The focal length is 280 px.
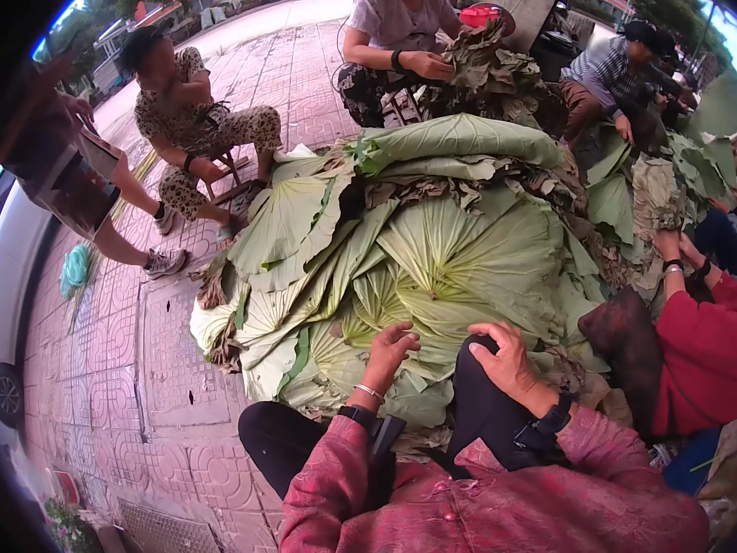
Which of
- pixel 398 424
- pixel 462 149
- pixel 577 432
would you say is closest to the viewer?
pixel 577 432

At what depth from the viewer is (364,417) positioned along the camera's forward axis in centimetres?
37.5

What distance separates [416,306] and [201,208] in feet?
2.928

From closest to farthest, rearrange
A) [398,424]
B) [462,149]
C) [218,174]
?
[398,424] < [462,149] < [218,174]

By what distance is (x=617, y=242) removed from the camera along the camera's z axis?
863 mm

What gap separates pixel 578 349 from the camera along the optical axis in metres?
0.655

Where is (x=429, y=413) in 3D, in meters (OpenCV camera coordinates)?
(0.148, 0.349, 0.648)

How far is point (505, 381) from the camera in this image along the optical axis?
1.101 feet

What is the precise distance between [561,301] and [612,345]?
0.245 meters

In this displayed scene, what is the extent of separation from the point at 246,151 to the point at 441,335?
142.6 centimetres

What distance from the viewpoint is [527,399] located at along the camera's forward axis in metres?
0.315

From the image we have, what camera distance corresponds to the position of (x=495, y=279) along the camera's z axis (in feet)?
2.021

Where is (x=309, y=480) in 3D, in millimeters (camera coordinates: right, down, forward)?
(-87, 265, 296)

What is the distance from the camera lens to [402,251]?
670 millimetres

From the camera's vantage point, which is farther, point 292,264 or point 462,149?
point 292,264

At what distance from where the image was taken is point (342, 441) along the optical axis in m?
0.343

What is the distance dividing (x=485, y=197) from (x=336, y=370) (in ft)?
1.910

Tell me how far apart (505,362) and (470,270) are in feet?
0.969

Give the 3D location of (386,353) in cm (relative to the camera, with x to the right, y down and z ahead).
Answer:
(2.7, 12.1, 43.3)

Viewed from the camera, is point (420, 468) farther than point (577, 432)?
Yes

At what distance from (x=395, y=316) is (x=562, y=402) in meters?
0.433

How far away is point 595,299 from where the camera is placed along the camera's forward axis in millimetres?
821

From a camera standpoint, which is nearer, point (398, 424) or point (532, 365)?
point (398, 424)
